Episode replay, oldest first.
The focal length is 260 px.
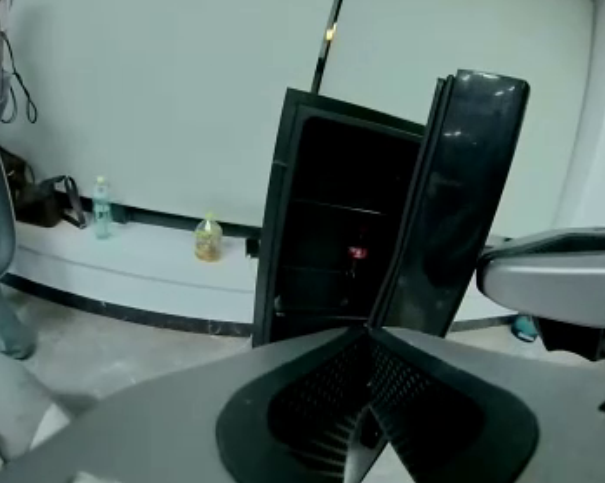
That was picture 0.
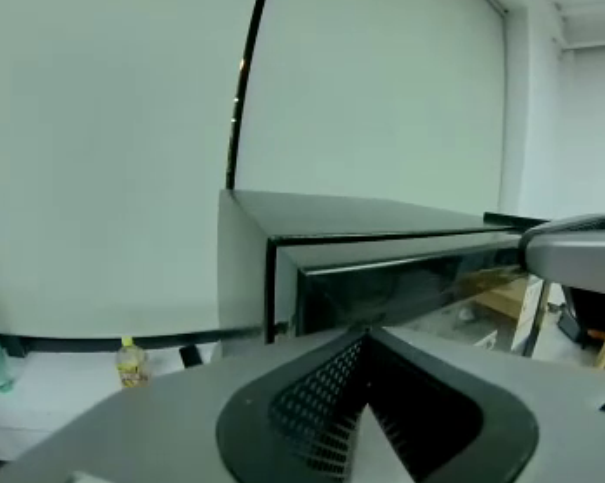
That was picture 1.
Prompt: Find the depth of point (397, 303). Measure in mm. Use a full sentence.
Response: The depth of point (397, 303) is 127 mm.

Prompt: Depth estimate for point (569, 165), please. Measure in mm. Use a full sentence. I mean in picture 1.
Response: The distance from the camera to point (569, 165) comes out to 1531 mm.

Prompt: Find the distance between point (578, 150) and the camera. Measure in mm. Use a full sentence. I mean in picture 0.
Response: The camera sees point (578, 150) at a depth of 1035 mm.

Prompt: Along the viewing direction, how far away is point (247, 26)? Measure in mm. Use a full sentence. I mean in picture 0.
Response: Relative to the camera, point (247, 26) sits at a depth of 855 mm.

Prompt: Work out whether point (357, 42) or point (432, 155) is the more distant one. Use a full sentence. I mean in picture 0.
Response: Comparing point (432, 155) and point (357, 42), the more distant object is point (357, 42).

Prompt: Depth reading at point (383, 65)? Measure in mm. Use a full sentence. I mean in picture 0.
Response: Point (383, 65) has a depth from the camera of 942 mm.

